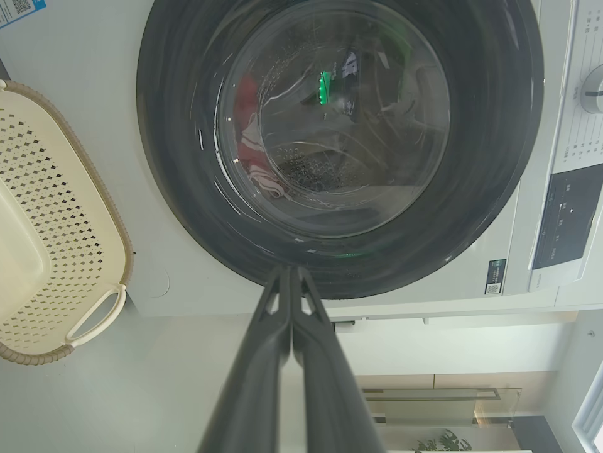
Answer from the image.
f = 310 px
point-to-point distance pixel column 239, row 180–pixel column 445, row 403 (cm): 342.4
point-to-point distance pixel column 214, row 57–pixel column 482, row 124 (cm): 31.9
point-to-point distance pixel column 453, row 409–pixel column 45, row 299 (cm): 359.6
z offset pixel column 445, row 403 from pixel column 482, row 124 (cm): 261.3
pixel column 214, row 57 depth value (cm): 37.4
closer: pixel column 453, row 409 or pixel column 45, row 299: pixel column 45, row 299
shallower of pixel column 239, row 180 and pixel column 460, row 221: pixel column 460, row 221
